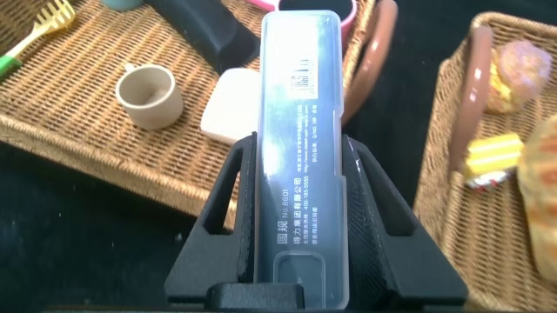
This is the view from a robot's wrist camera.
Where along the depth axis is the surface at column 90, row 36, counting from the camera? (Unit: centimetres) ~35.3 cm
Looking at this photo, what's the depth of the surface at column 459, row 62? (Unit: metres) ~0.293 m
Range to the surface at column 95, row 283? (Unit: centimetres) ~22.8 cm
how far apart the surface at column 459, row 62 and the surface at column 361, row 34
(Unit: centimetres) ~11.3 cm
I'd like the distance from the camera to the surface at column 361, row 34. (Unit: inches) ~10.7 in
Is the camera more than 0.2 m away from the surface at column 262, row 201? no
